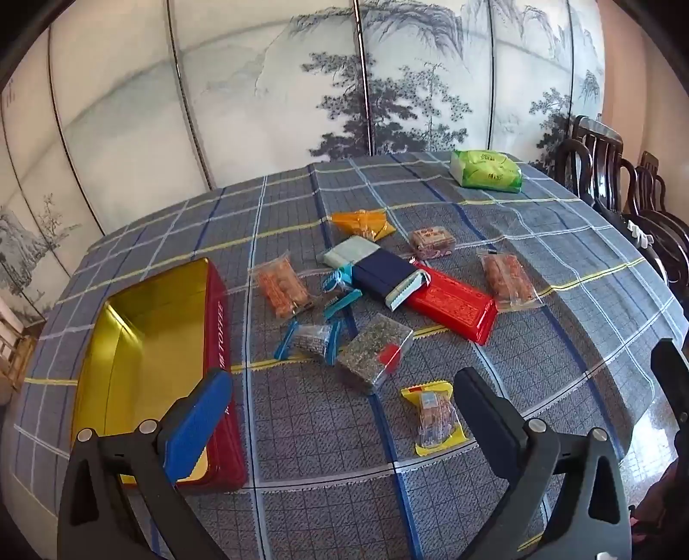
Along the viewing direction, how far away is point (228,483) (m)? No need to be exact. Answer: I'd say 0.13 m.
is point (320,339) behind point (411,126) depth-wise Answer: no
What distance separates point (210,480) from point (320,339) (m)? No need to be exact. Answer: roughly 0.14 m
In this picture, how far from the camera is point (406,290) (m)? No need to be exact. Answer: 0.23 m.
How far from the camera would you say point (271,171) is (m)? No need to be exact. Answer: That's 0.69 m.
